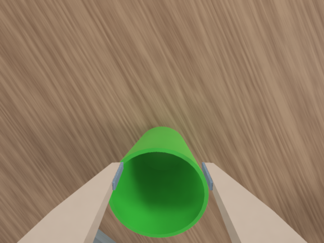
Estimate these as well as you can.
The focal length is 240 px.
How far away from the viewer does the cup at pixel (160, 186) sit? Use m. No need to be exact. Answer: 0.24
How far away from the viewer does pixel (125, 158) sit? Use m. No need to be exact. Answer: 0.17
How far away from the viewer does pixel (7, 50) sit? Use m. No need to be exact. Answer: 0.24
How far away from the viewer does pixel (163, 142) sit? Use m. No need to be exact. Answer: 0.19
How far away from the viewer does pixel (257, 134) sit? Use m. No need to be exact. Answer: 0.26
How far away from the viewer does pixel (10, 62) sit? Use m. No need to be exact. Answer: 0.25
